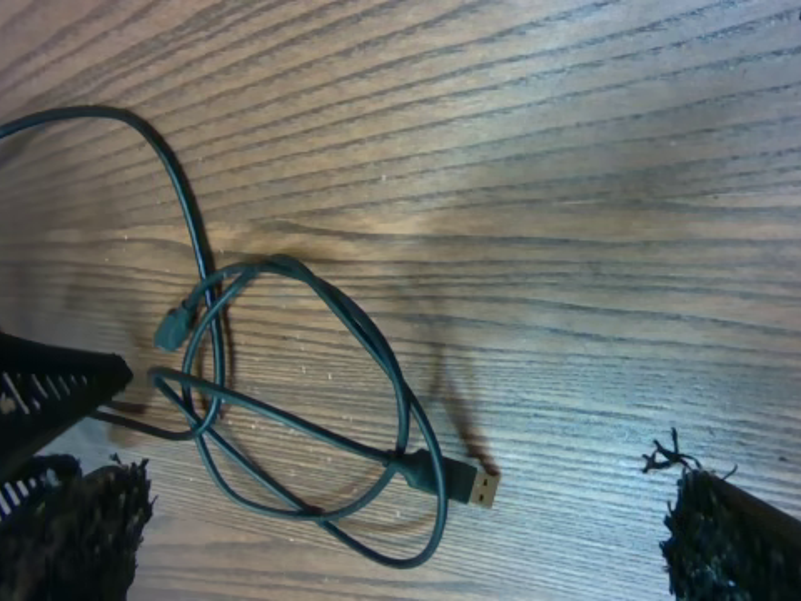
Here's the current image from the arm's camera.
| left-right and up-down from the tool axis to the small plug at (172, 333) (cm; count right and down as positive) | (-11.2, 4.7) |
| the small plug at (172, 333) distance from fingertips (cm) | 19.0 |
